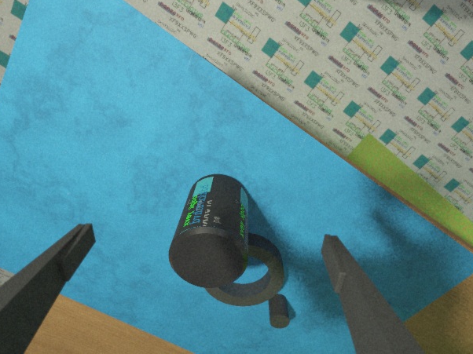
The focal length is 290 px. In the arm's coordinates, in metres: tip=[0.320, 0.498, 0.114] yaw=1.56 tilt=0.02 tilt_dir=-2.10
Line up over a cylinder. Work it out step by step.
Cylinder: at (278, 312)
Going straight down, the gripper lands at: (232, 111)
Gap right in the picture ≈ 0.078 m
Gap up in the picture ≈ -0.273 m
Picture right, in the arm's axes = (cos(yaw), sin(yaw)) = (cos(1.56), sin(1.56)) = (0.011, 1.000)
Picture up, in the arm's axes = (-sin(yaw), cos(yaw)) = (-1.000, 0.011)
Move = gap right × picture right + gap up × picture up = 0.078 × (0.011, 1.000) + (-0.273) × (-1.000, 0.011) = (0.274, 0.075) m
Goal = tip + move = (0.320, 0.498) + (0.274, 0.075) = (0.594, 0.573) m
Distance to move = √(0.274² + 0.075²) = 0.284 m
Lined up before moving (within 0.02 m)? 0.284 ≥ 0.02, so no
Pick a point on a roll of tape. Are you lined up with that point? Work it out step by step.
Roll of tape: at (260, 286)
Going straight down, the gripper lands at: (232, 111)
Gap right in the picture ≈ 0.051 m
Gap up in the picture ≈ -0.245 m
Picture right, in the arm's axes = (cos(yaw), sin(yaw)) = (cos(1.56), sin(1.56)) = (0.011, 1.000)
Picture up, in the arm's axes = (-sin(yaw), cos(yaw)) = (-1.000, 0.011)
Move = gap right × picture right + gap up × picture up = 0.051 × (0.011, 1.000) + (-0.245) × (-1.000, 0.011) = (0.246, 0.048) m
Goal = tip + move = (0.320, 0.498) + (0.246, 0.048) = (0.566, 0.546) m
Distance to move = √(0.246² + 0.048²) = 0.251 m
Lined up (within 0.02 m)? 0.251 ≥ 0.02, so no
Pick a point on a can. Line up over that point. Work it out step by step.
Can: at (212, 233)
Going straight down, the gripper lands at: (232, 111)
Gap right in the picture ≈ -0.008 m
Gap up in the picture ≈ -0.080 m
Picture right, in the arm's axes = (cos(yaw), sin(yaw)) = (cos(1.56), sin(1.56)) = (0.011, 1.000)
Picture up, in the arm's axes = (-sin(yaw), cos(yaw)) = (-1.000, 0.011)
Move = gap right × picture right + gap up × picture up = -0.008 × (0.011, 1.000) + (-0.080) × (-1.000, 0.011) = (0.080, -0.009) m
Goal = tip + move = (0.320, 0.498) + (0.080, -0.009) = (0.400, 0.489) m
Distance to move = √(0.080² + (-0.009)²) = 0.081 m
Lined up before moving (within 0.02 m)? 0.081 ≥ 0.02, so no
